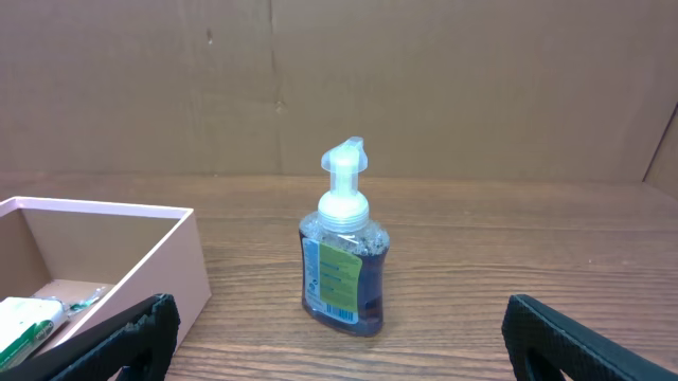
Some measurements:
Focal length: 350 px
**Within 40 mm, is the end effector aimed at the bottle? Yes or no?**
No.

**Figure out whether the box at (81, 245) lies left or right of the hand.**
Left.

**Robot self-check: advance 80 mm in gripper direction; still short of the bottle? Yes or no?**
Yes.

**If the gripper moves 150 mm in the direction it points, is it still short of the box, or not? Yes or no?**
Yes.

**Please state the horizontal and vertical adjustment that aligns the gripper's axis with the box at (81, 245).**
Left by 260 mm; down by 124 mm.

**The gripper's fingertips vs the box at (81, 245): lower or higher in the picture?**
Lower.

